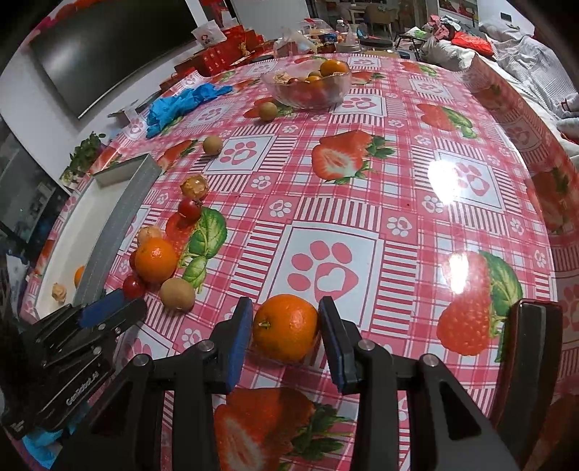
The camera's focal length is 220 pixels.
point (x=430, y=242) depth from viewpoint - 13.7 centimetres
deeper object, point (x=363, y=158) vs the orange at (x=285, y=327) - point (x=363, y=158)
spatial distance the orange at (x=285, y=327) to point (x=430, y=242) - 12.1 centimetres
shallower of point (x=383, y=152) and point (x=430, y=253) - point (x=430, y=253)
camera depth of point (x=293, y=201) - 18.4 centimetres
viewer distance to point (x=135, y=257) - 16.2 centimetres
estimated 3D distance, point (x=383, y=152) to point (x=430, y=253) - 11.2 centimetres
